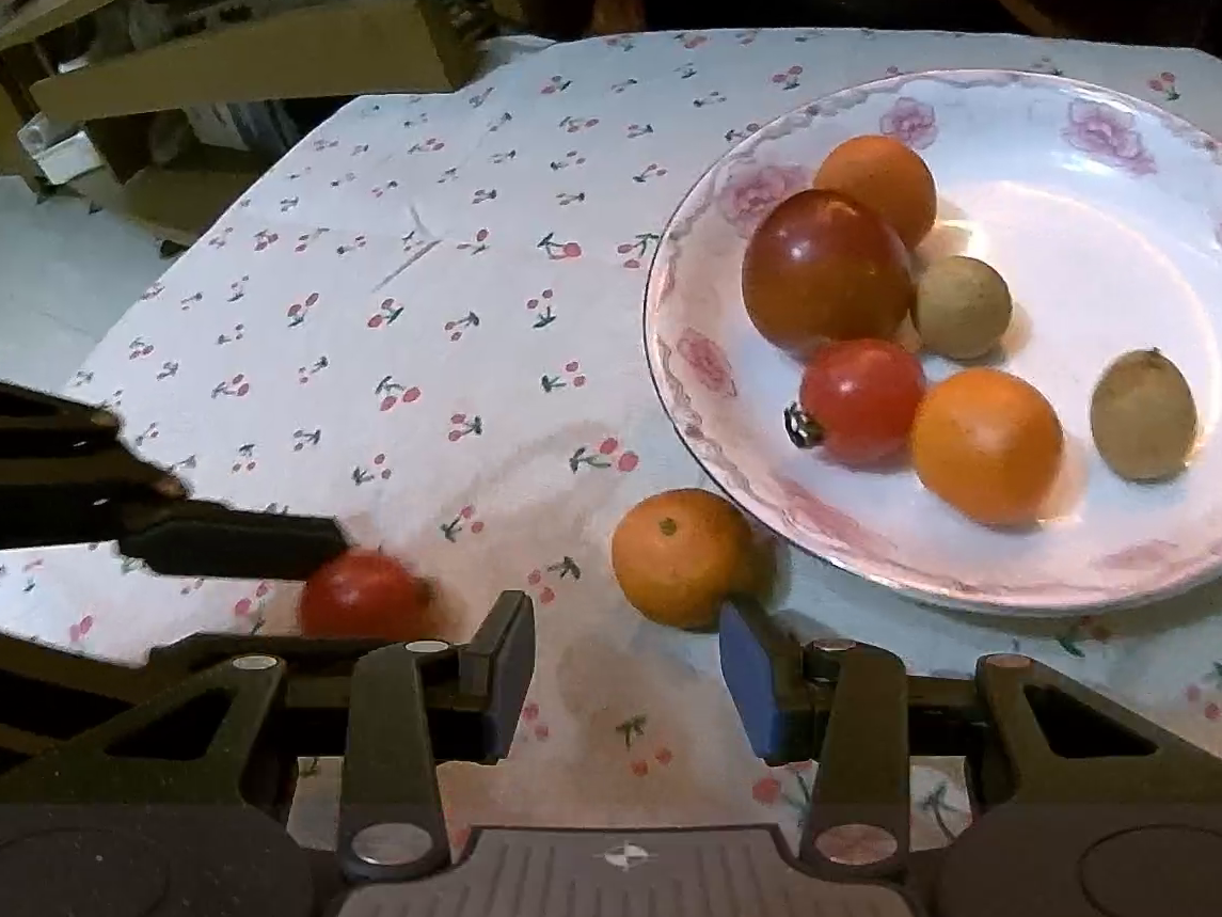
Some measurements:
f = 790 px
Which way the small tan fruit at [1143, 412] moves to reach the cherry-print cloth at [401, 345], left or right in the image: left.
Along the image's vertical axis, the white flowered plate at [1125, 228] is displaced from the small tan fruit at [1143, 412] in this direction: up.
With the small tan fruit at [1143, 412] as reference, camera depth of the cherry-print cloth at [401, 345]: farther.
toward the cherry-print cloth at [401, 345], the camera-relative depth direction for the red tomato at [865, 388]: farther
If the cherry-print cloth at [401, 345] were picked up and set down at the white flowered plate at [1125, 228], it would have traveled across the image to the right.
If the small tan fruit at [1143, 412] were picked up and set down at the red tomato at [865, 388], it would have traveled across the image to the left.
